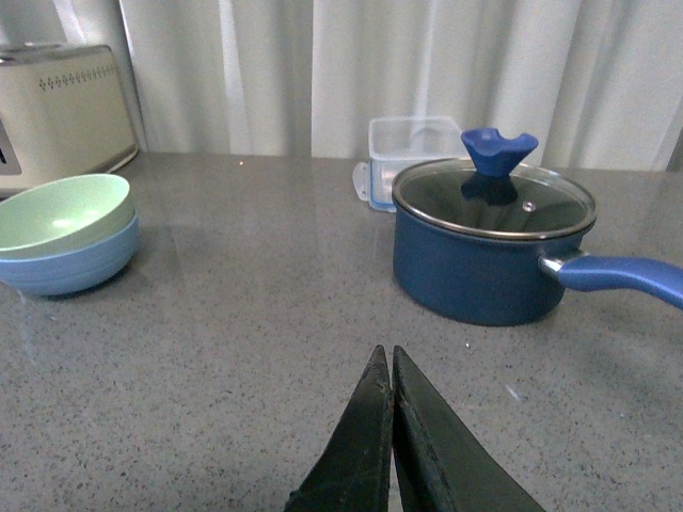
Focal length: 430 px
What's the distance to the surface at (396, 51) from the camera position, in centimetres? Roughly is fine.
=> 66
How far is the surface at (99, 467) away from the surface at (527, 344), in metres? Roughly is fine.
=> 0.31
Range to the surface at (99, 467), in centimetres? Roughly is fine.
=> 24
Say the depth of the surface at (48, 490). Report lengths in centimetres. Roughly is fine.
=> 23
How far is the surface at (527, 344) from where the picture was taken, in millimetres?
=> 333
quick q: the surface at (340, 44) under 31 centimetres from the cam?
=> No
